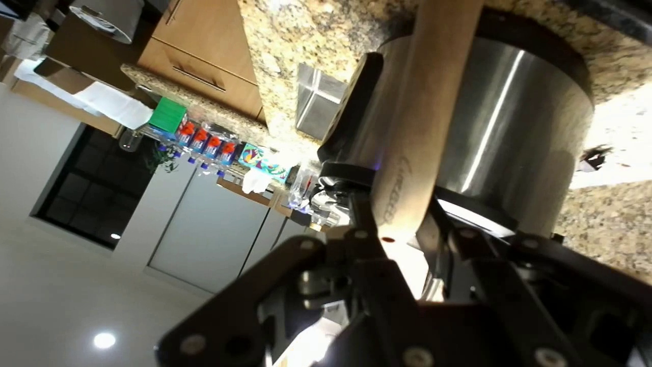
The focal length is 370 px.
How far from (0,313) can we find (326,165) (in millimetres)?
5410

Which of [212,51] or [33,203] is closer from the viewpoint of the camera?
[212,51]

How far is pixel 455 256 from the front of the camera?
124mm

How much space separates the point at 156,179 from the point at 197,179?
538 millimetres

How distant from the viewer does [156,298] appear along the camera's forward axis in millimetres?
4829

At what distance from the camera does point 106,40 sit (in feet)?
9.837

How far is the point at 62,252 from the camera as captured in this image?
15.259ft

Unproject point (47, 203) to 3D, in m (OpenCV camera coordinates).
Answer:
(-3.654, 0.251, 4.866)

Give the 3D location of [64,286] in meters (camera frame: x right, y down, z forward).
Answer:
(-3.183, 1.235, 4.508)

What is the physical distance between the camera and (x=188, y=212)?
16.633 ft

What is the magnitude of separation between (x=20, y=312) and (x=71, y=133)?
2.178m

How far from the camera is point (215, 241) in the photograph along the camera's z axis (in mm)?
5095

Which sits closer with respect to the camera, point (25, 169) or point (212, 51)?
point (212, 51)

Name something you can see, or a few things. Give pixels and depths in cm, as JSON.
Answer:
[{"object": "spatula", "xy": [430, 102], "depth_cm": 14.4}]

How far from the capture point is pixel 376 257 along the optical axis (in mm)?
116

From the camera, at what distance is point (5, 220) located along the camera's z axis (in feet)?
14.993

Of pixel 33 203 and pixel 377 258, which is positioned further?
pixel 33 203

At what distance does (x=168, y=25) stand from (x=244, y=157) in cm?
59.9
